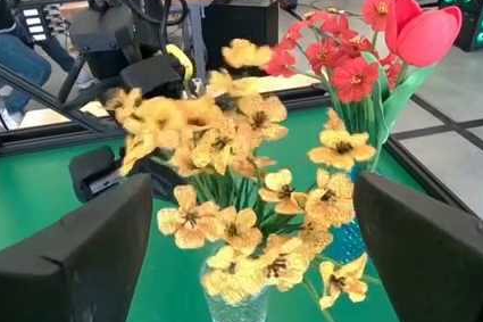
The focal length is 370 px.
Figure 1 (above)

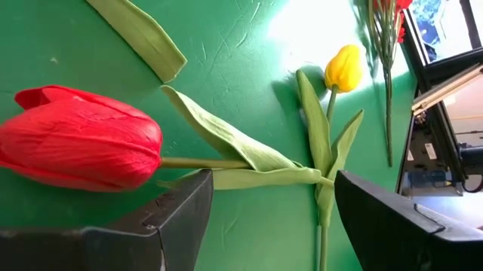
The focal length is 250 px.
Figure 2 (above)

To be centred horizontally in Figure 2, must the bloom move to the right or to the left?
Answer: Right
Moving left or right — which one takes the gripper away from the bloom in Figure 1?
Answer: Left
